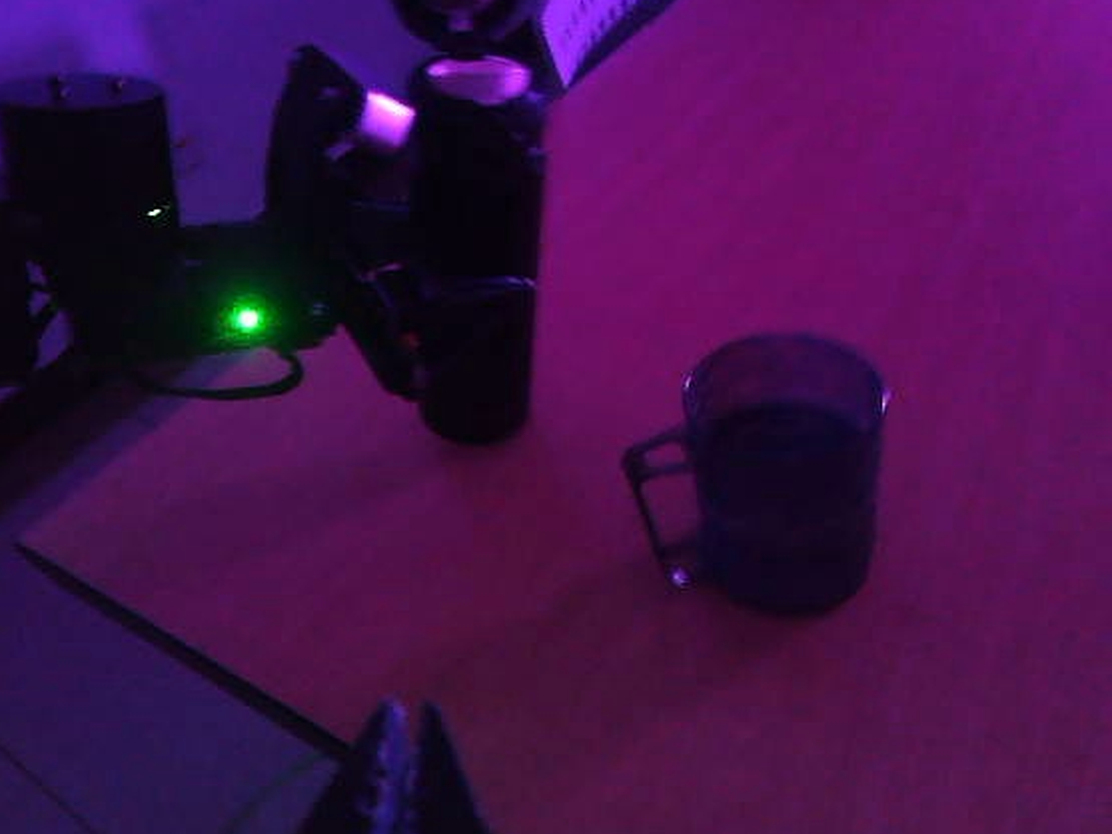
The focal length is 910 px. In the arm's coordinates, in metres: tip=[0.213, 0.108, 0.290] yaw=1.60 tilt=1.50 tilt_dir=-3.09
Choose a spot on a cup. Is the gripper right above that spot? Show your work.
Cup: pixel (777, 441)
Spot straight below the gripper: below the picture
Error right in the picture ≈ 0.081 m
Error up in the picture ≈ 0.223 m
Picture right, in the arm's axes = (cos(yaw), sin(yaw)) = (cos(1.60), sin(1.60)) = (-0.029, 1.000)
Picture up, in the arm's axes = (-sin(yaw), cos(yaw)) = (-1.000, -0.029)
Move = error right × picture right + error up × picture up = 0.081 × (-0.029, 1.000) + 0.223 × (-1.000, -0.029) = (-0.225, 0.075) m
New position = tip + move = (0.213, 0.108) + (-0.225, 0.075) = (-0.012, 0.183) m
Length of the move = √((-0.225)² + 0.075²) = 0.237 m
Lined up (within 0.02 m)? 0.237 ≥ 0.02, so no
